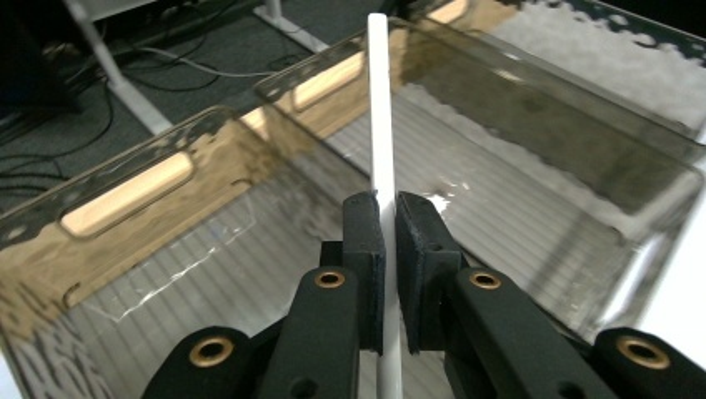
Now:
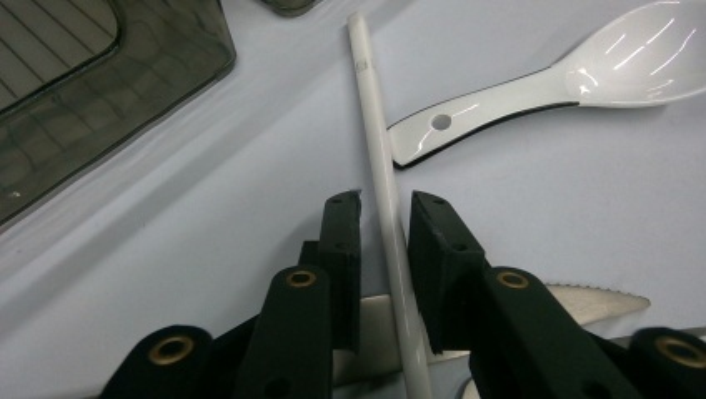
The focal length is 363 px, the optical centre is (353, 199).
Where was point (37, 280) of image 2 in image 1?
out of view
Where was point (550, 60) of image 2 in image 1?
out of view
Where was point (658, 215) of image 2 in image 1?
out of view
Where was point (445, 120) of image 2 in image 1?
out of view
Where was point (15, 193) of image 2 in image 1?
out of view
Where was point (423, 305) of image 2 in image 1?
on the gripper
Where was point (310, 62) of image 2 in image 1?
out of view
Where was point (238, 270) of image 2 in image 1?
out of view
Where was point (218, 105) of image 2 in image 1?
out of view
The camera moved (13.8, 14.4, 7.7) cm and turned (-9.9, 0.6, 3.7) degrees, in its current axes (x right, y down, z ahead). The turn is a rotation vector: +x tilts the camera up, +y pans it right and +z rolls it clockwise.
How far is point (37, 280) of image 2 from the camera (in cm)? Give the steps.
Same point in image 1: out of view, so can't triangulate
Estimated depth ≈ 10.9 cm
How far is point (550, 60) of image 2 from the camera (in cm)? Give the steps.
Same point in image 1: out of view, so can't triangulate
Estimated depth ≈ 15.1 cm
